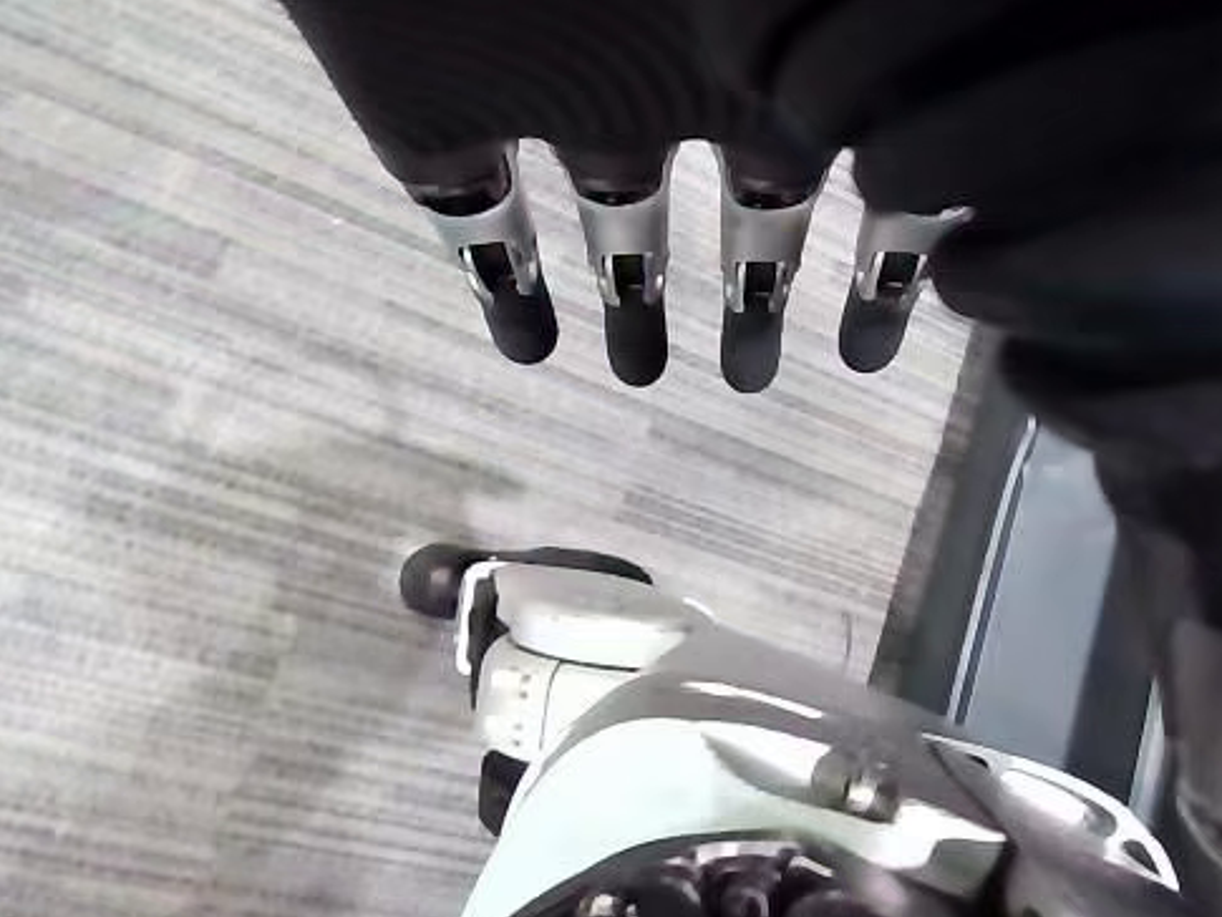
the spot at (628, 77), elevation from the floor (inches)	21.3
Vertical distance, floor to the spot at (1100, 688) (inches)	6.0
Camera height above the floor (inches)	24.2
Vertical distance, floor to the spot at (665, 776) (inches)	19.3
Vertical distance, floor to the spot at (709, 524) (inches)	0.0
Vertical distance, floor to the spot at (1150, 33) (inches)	22.8
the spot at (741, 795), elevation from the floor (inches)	19.6
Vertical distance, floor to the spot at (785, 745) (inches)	19.5
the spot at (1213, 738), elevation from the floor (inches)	21.9
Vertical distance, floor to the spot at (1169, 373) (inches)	22.3
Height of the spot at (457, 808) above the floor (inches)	0.0
